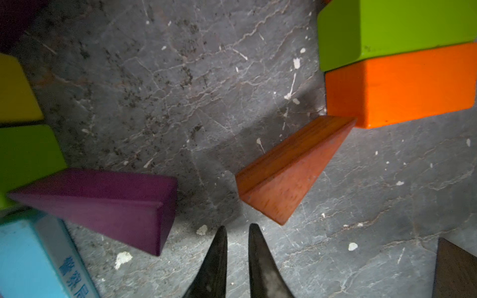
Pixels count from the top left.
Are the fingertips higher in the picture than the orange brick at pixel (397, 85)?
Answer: No.
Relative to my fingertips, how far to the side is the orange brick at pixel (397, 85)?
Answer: Roughly 73 mm right for the orange brick at pixel (397, 85).
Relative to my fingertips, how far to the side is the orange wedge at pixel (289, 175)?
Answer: Roughly 23 mm right for the orange wedge at pixel (289, 175).
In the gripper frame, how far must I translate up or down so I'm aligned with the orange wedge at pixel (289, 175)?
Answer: A correction of 42 mm up.
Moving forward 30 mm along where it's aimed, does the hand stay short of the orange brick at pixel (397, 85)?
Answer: No
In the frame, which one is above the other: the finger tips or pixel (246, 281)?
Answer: The finger tips appear above pixel (246, 281) in the frame.
